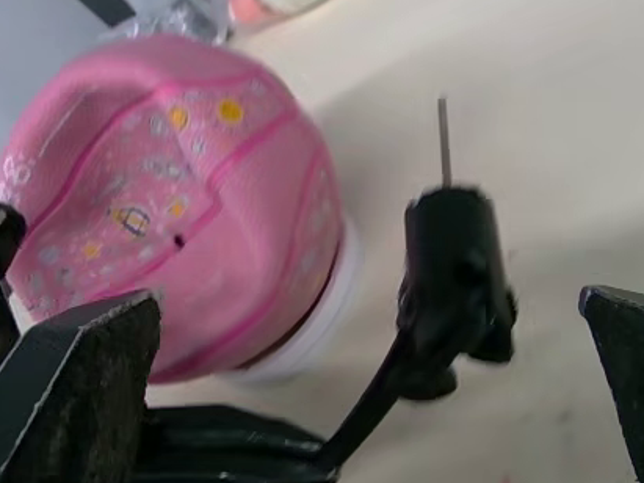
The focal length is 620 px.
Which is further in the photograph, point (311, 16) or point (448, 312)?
point (311, 16)

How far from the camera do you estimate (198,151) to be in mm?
251

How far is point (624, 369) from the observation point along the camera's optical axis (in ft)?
0.301

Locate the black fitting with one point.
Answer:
[453,281]

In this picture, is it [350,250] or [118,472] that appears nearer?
[118,472]

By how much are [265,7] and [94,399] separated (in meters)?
0.597

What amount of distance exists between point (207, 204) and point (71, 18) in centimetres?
94.0

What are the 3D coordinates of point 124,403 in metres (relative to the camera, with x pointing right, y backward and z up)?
(-0.027, -0.083, -0.022)

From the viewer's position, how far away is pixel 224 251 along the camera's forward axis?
11.24 inches

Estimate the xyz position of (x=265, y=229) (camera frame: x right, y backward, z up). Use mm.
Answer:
(-23, -256, 5)

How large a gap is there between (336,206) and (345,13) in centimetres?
29.5

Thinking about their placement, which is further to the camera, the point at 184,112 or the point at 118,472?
the point at 184,112

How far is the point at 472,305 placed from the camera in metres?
0.099

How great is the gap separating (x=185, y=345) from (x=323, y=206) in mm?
93

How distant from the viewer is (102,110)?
11.08 inches

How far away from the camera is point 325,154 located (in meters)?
0.287

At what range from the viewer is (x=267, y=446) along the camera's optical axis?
17.0 centimetres

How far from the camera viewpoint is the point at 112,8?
3.350ft

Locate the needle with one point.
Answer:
(444,143)
